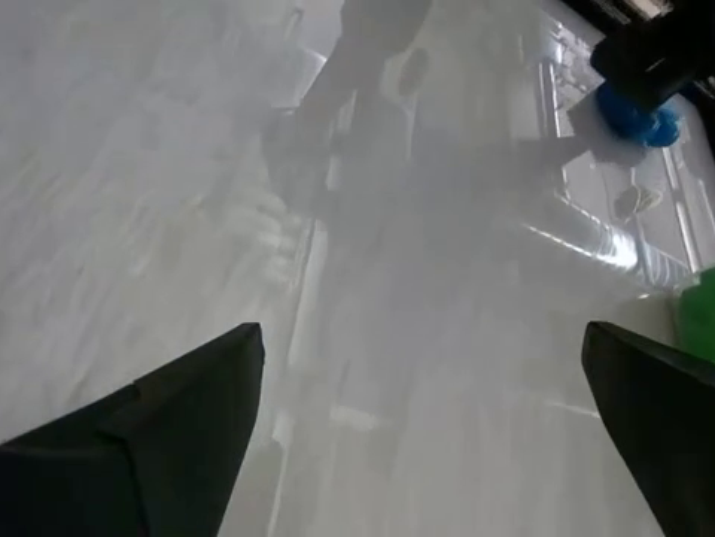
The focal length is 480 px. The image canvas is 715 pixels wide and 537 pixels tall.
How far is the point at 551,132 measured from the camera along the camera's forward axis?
0.356m

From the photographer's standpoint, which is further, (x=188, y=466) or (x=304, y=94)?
(x=304, y=94)

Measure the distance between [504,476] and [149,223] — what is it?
0.588 feet

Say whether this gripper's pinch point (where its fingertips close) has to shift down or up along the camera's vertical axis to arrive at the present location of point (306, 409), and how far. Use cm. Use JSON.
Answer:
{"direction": "down", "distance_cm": 3.3}

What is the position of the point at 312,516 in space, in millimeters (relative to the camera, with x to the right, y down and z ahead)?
(-15, 84, 164)

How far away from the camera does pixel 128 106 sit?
19.5cm

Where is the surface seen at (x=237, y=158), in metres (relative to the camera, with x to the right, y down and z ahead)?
(-0.051, -0.047, 0.210)

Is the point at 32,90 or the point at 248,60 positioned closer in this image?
the point at 32,90

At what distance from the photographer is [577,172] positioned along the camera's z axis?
349mm

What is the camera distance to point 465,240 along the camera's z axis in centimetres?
25.9

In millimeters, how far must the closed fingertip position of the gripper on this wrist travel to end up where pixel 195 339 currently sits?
94

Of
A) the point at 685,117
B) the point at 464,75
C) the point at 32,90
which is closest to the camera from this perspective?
the point at 32,90

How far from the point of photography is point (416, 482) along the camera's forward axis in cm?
18.8

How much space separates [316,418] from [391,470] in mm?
36

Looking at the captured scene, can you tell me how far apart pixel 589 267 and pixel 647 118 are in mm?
185

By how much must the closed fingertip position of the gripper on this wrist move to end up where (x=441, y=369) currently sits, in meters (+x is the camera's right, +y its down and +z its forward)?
(0.024, 0.026, 0.108)

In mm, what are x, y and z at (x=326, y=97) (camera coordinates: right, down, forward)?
(-16, -89, 253)

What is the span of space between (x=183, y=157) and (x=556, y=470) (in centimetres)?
21.7

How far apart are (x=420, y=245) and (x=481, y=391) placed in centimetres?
7.6

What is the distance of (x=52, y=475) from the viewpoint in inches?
1.86

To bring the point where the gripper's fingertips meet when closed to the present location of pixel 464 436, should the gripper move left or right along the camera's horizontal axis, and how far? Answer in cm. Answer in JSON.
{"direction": "right", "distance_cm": 3.2}

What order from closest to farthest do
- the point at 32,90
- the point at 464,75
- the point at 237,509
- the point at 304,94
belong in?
the point at 237,509 → the point at 32,90 → the point at 304,94 → the point at 464,75

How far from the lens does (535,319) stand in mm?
261

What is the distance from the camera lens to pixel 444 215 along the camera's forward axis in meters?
0.259

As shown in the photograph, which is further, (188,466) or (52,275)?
(52,275)

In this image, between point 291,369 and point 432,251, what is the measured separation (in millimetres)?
99

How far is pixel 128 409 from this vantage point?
67mm
